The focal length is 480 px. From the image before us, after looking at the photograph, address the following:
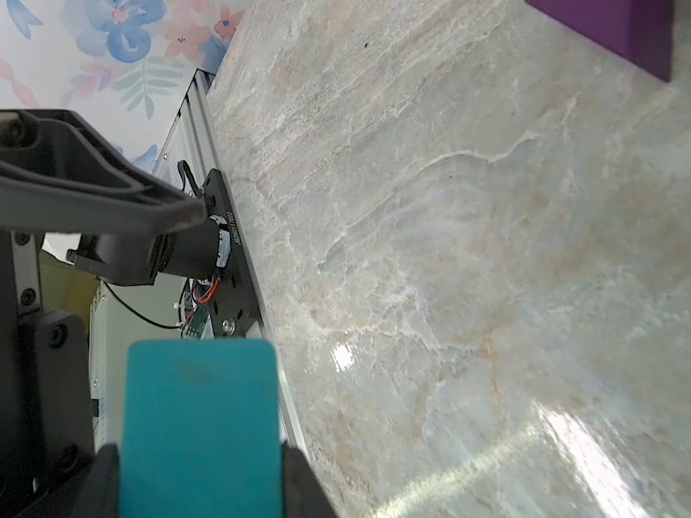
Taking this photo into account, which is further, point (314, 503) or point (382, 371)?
point (382, 371)

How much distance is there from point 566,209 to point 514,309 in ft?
0.156

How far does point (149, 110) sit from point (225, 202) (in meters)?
0.281

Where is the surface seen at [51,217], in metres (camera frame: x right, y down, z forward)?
(-0.055, -0.007, 0.079)

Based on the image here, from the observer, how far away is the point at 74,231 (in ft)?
0.265

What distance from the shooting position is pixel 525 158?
26.2 cm

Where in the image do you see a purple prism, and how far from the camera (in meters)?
[609, 7], 0.210 meters

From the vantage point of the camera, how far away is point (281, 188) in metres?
0.432

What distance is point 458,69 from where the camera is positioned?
0.299 meters

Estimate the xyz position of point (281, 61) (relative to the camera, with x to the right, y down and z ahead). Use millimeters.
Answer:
(-64, -186, 468)

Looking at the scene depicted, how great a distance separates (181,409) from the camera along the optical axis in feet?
0.271

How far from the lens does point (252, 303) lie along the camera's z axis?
16.95 inches

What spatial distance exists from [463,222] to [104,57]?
0.548m

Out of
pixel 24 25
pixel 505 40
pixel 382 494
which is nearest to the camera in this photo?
pixel 505 40

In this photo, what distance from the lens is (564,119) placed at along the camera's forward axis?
250 mm

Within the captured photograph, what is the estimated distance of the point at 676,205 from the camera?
0.217 m

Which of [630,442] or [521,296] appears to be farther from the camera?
[521,296]

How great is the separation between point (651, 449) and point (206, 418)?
185 millimetres
